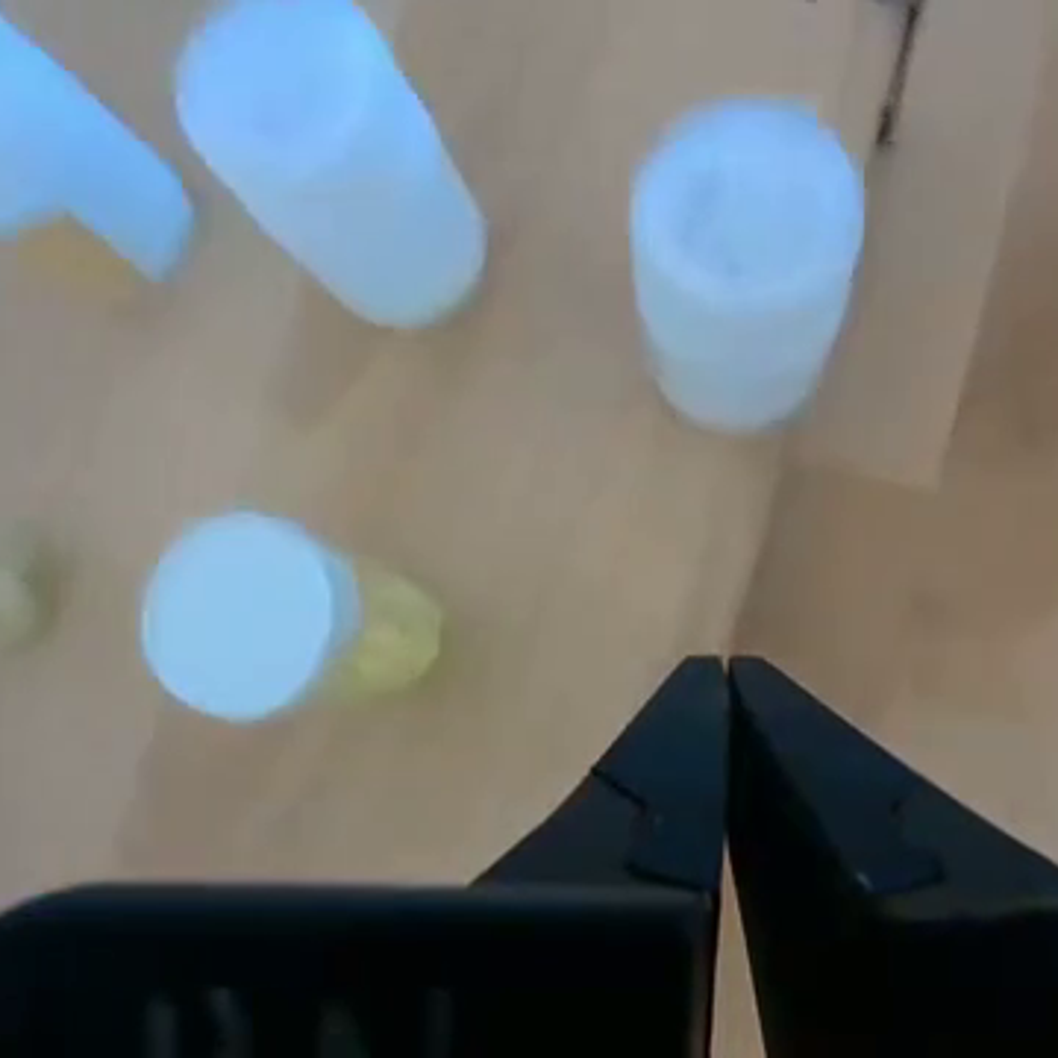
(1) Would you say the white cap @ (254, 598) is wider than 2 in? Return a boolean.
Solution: false
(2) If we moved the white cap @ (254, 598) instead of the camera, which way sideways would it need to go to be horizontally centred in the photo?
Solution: right
